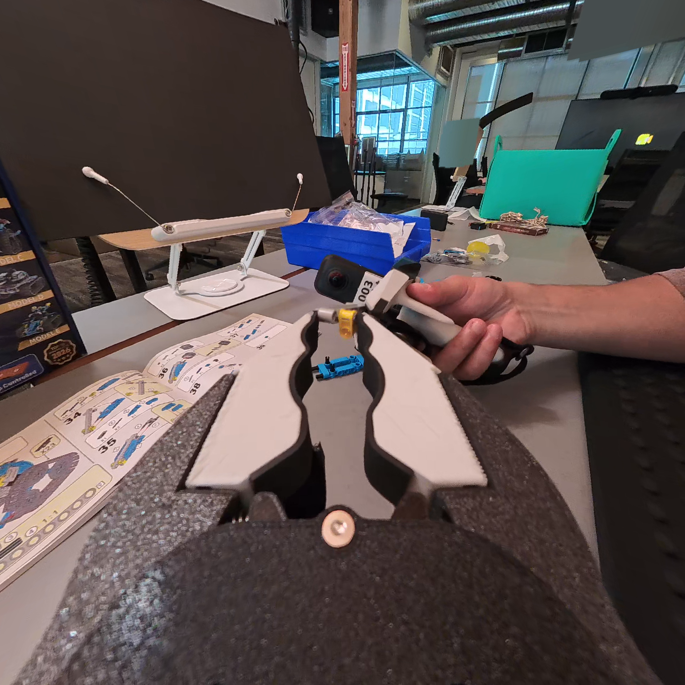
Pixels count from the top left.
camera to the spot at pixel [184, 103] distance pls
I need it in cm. 38.5cm
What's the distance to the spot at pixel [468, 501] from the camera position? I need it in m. 0.060m
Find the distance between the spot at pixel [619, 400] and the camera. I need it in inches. 10.6in
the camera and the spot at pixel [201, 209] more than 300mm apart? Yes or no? yes
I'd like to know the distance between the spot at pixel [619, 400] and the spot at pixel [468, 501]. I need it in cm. 31.5cm
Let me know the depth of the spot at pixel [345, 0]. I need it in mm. 3330mm
